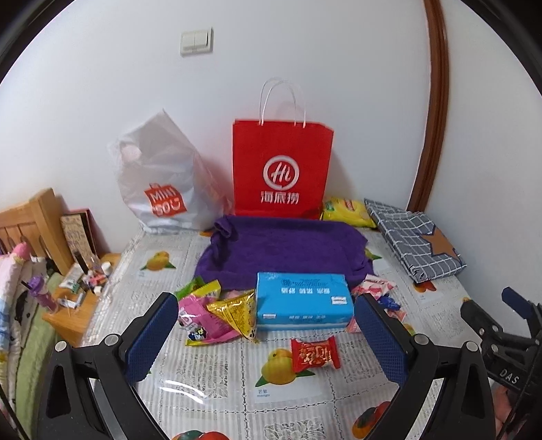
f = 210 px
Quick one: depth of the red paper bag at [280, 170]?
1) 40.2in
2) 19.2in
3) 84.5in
2
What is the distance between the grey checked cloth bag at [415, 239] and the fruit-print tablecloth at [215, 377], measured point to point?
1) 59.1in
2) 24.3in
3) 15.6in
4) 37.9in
2
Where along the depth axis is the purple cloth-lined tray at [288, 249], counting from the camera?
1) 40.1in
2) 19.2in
2
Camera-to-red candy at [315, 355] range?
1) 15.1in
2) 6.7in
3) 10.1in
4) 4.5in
3
